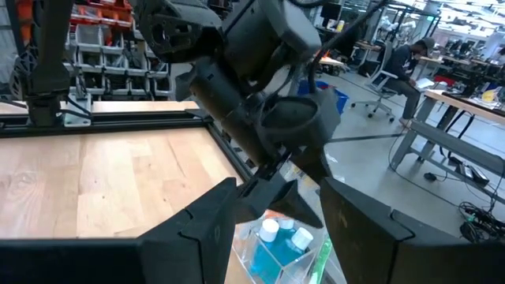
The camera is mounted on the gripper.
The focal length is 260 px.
how far forward must the claw go to be level with the white cap at (269,229)
(1) 112 mm
(2) 172 mm
(3) 400 mm
(4) 262 mm
(2)
How much up or down, in end-effector terms, separates the jaws' aim from the white cap at (269,229)?
(1) 163 mm down
(2) 163 mm up
(1)
